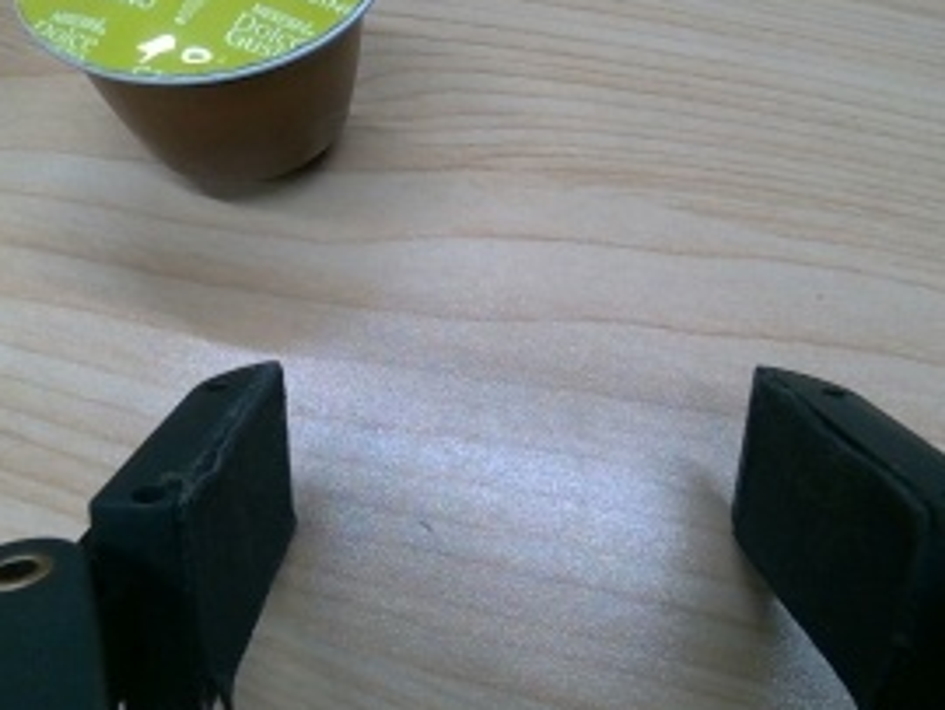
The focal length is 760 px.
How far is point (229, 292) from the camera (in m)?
0.124
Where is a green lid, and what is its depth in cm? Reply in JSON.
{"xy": [159, 29], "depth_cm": 10.0}
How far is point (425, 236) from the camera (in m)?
0.130
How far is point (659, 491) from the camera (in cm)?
10.8
